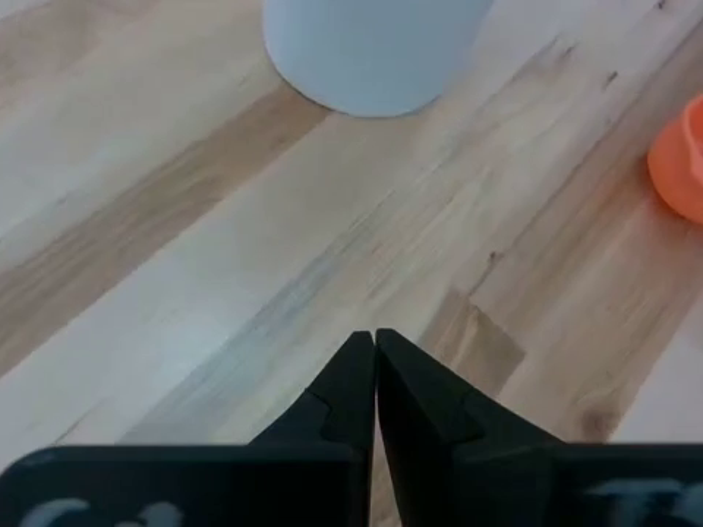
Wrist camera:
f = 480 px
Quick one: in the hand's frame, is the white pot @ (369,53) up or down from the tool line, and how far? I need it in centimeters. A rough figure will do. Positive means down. -7
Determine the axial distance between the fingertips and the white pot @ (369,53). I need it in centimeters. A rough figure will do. 10
